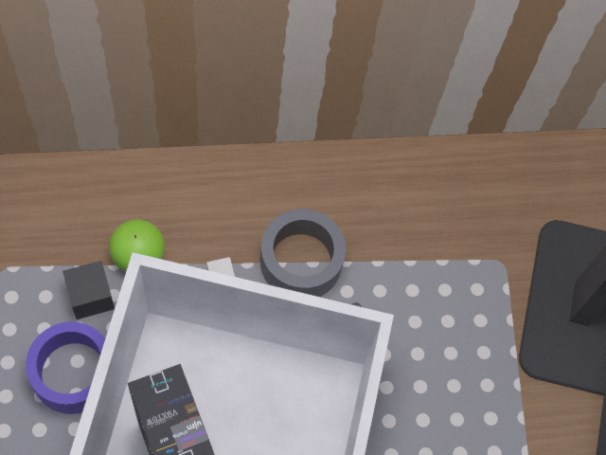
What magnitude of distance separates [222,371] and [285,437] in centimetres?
11.3

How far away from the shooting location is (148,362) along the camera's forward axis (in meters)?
1.43

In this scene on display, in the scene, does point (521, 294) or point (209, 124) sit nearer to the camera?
point (521, 294)

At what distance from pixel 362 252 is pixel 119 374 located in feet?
1.18

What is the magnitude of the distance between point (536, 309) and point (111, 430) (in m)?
0.55

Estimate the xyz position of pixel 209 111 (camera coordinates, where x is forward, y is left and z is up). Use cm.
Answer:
(180.6, 14.4, 17.9)

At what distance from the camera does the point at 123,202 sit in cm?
151.9

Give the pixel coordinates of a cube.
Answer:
(88, 290)

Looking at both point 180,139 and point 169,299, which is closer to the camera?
point 169,299

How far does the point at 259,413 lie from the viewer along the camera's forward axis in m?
1.42

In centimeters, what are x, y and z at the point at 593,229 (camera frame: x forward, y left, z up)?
(153.8, -38.1, -0.3)

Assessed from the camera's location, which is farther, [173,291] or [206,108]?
[206,108]

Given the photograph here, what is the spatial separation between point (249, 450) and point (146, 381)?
0.726 ft

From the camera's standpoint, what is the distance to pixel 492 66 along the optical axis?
174.9 centimetres

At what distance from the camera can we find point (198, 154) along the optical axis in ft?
5.10

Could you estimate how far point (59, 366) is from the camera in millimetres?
1427

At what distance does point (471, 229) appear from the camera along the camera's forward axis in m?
1.54

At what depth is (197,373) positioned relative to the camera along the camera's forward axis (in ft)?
4.70
